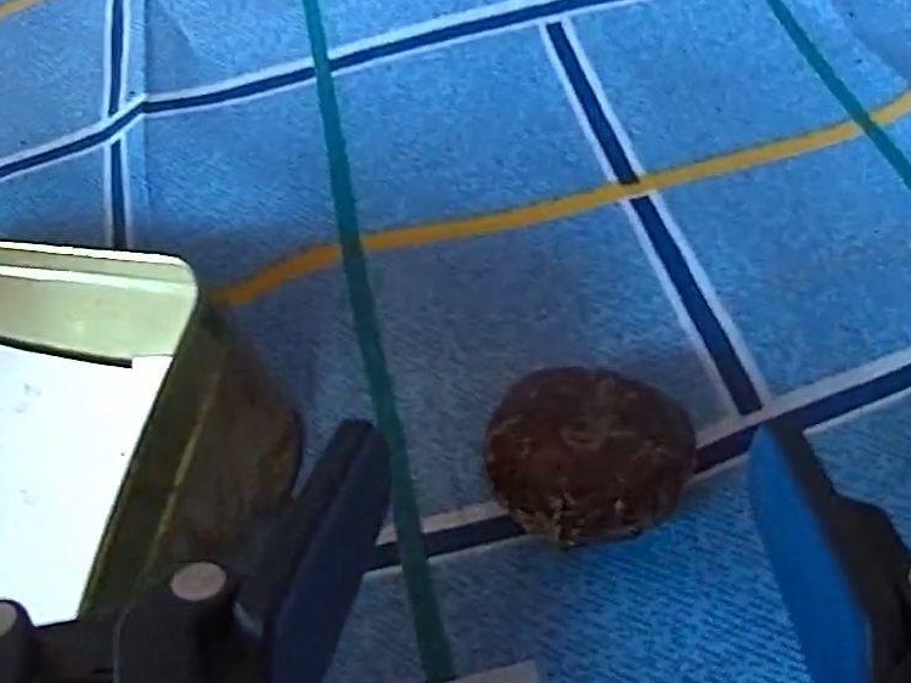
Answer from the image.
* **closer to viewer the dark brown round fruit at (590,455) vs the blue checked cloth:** dark brown round fruit
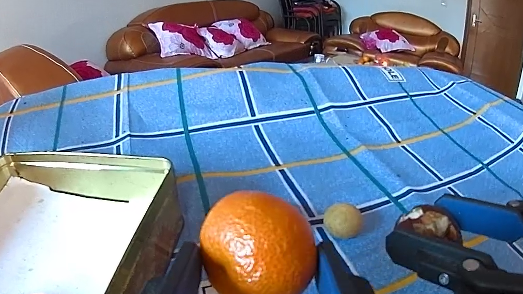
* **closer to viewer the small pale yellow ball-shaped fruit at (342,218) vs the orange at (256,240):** orange
